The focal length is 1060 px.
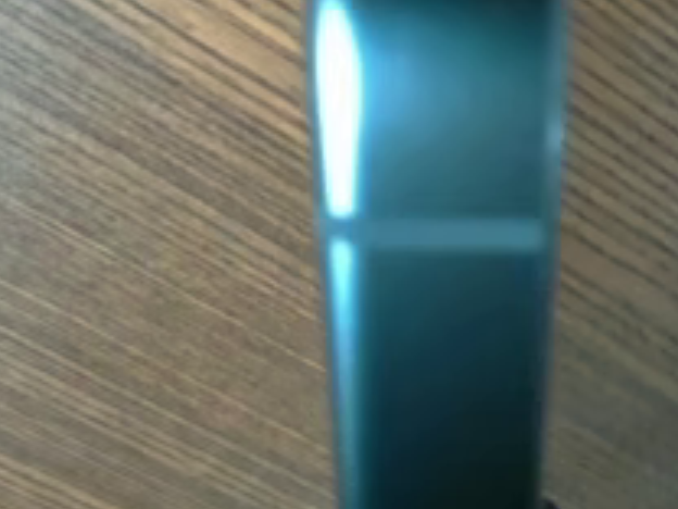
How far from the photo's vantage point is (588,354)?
0.604ft

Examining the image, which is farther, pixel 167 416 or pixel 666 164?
pixel 167 416

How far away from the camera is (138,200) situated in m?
0.175

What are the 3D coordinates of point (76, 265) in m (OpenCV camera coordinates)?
(-0.043, 0.002, 0.182)

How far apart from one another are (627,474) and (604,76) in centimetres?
8.0

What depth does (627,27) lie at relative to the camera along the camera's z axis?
15.4 cm

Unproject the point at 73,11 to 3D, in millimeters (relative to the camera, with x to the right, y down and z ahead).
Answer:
(-39, -36, 160)

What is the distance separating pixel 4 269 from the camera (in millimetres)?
183

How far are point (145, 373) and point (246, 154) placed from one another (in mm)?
47

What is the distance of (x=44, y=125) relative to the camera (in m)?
0.169

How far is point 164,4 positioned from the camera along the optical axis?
0.519ft

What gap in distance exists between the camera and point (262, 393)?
0.193m

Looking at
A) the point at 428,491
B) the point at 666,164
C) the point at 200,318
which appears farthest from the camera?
the point at 200,318

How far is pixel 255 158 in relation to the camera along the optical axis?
6.68 inches

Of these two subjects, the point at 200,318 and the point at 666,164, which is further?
the point at 200,318

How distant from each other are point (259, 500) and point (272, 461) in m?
0.010

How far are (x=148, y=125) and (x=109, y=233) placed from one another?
0.069 feet

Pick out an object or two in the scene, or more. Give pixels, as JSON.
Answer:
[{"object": "phone", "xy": [441, 181]}]
